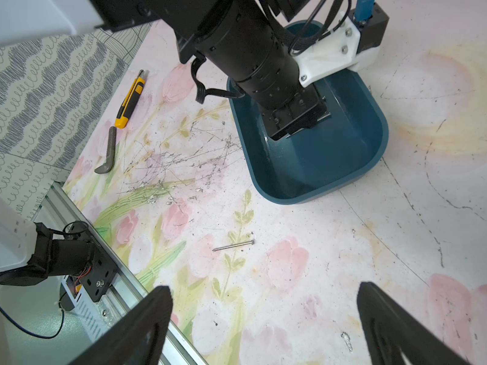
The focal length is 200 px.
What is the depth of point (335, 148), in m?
0.295
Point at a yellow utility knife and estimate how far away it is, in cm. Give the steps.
Pixel: (126, 110)
Edge pixels: (118, 128), (143, 74)
Size in pixels = √((143 - 118)² + (128 - 74)²) = 60 px
Physical size ≈ 14.9 cm
Distance from the camera = focal length · physical size / size in pixels = 200 · 14.9 / 60 = 49.7 cm
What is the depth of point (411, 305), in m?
0.220
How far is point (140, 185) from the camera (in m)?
0.446
